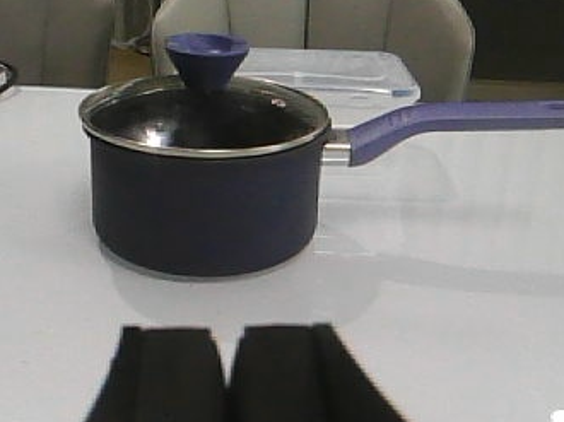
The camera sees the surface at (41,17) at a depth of 149.2 centimeters.
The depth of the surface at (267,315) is 51.4 centimeters.
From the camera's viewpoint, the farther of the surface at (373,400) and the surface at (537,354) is the surface at (537,354).
